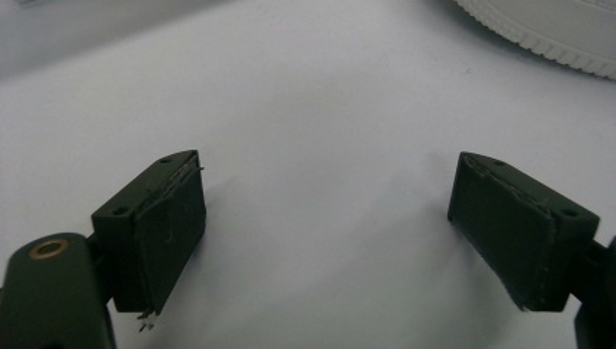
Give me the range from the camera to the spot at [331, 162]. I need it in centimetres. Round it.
11 cm, roughly.
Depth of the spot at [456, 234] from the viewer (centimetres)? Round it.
It's 10 cm away.
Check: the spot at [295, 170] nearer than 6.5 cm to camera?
Nope
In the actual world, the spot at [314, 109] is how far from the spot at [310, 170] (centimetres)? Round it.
Estimated: 3 cm.
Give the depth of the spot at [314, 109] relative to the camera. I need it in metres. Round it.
About 0.12 m.
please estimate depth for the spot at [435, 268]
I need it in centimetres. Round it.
10 cm or so.
